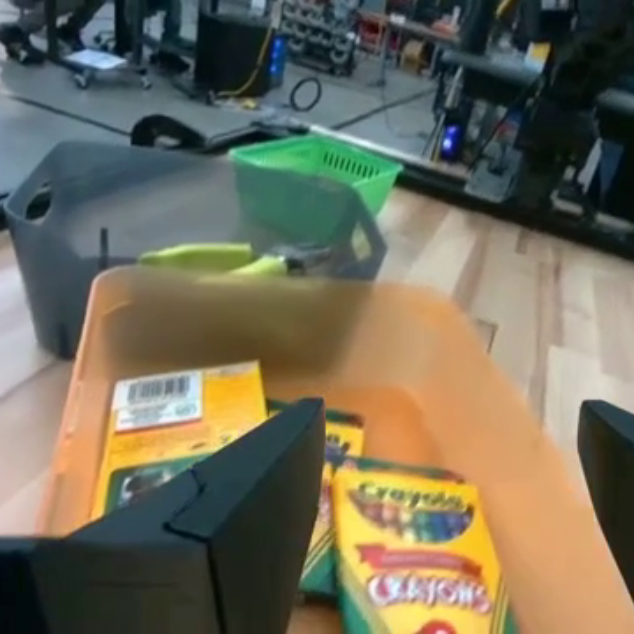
Prompt: Is the orange tray @ (370,346) positioned to the left or right of the gripper in this frame?
Response: left

Prompt: i need the depth for the orange tray @ (370,346)
I need it in centimetres.
Response: 36.0 cm

